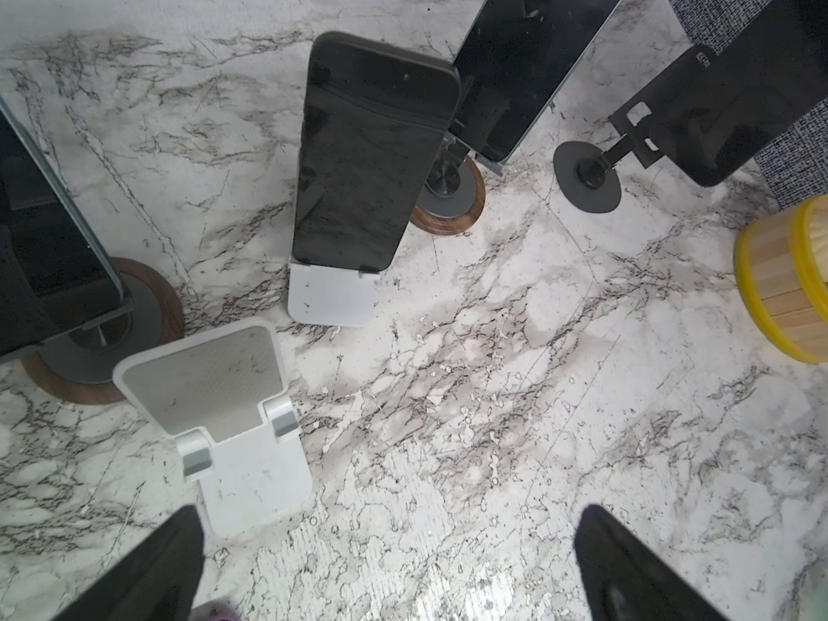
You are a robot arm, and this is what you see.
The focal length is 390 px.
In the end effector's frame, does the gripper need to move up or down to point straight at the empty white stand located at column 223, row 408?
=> down
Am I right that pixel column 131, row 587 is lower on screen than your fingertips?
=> yes
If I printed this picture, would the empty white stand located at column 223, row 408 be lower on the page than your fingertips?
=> no
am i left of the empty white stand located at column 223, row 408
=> no
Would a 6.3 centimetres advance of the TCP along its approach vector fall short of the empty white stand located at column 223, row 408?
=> yes
